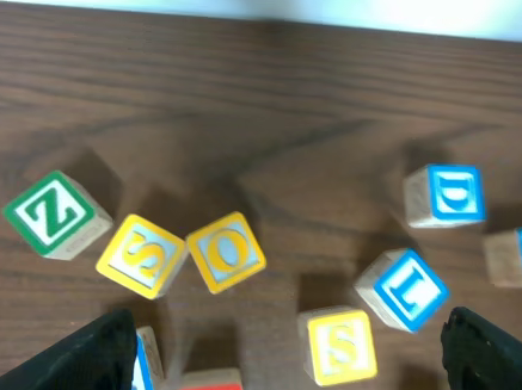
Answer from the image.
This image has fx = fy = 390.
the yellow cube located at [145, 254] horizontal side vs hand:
left
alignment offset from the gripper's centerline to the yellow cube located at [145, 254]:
6 cm left and 3 cm down
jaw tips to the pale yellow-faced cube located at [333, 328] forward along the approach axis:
7 cm
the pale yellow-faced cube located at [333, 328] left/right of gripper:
right
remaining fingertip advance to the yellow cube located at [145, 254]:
8 cm
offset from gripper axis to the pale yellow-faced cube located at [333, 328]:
2 cm right and 7 cm down
